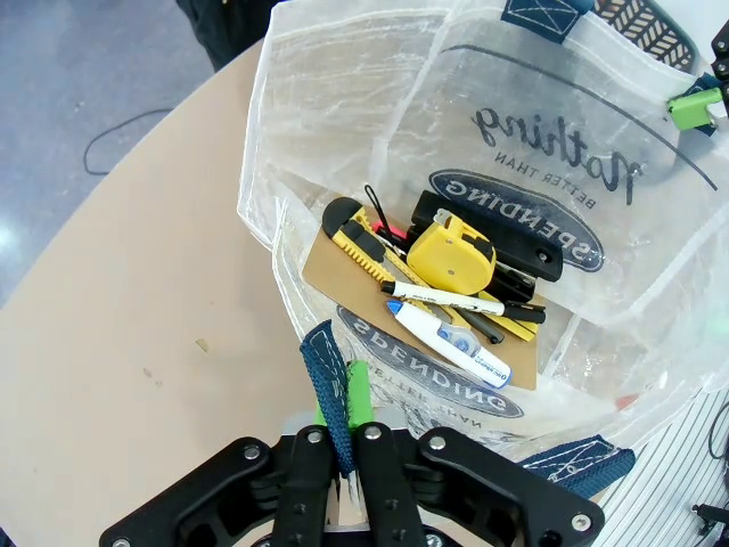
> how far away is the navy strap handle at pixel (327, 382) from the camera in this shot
Approximately 0.129 metres.
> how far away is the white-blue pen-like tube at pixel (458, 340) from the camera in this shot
Approximately 0.215 metres.
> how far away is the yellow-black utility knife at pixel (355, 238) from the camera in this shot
Approximately 0.214 metres.
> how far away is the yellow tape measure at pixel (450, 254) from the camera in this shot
Approximately 0.202 metres.
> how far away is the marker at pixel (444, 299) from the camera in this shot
Approximately 0.218 metres.
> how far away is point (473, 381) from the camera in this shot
Approximately 0.211 metres.
